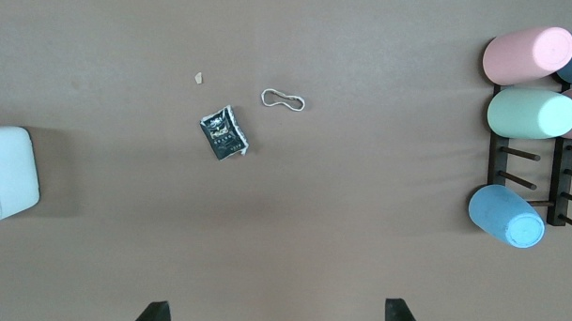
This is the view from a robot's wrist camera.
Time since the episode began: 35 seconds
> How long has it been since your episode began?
It has been 35 seconds since the episode began.
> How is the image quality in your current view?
Evenly lit, slightly soft
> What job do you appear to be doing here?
It looks like tidying up small bits of litter from the surface, though the picture alone doesn't make this certain.
> sideways offset the dark snack wrapper @ 223,132 vs gripper
Measure in centimeters. Answer in JSON. Positive means right.
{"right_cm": -11.1}
> how far forward along the gripper's axis is the dark snack wrapper @ 223,132 relative to the finger tips
Measure in centimeters. Answer in JSON.
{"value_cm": 42.4}
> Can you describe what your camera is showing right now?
A plain grey-beige surface holds a small dark packet, a pale looped band and a tiny white scrap, with pastel cups on a black rack at the right and part of a white rounded object at the left.
> For the tool to point directly at the dark snack wrapper @ 223,132, does it move up or down in the camera picture? Answer in JSON.
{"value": "up"}
